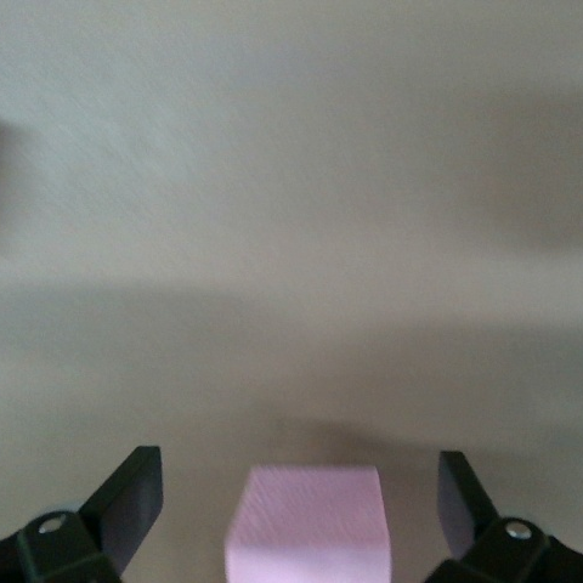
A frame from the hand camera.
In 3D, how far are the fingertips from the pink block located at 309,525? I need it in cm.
1.8 cm

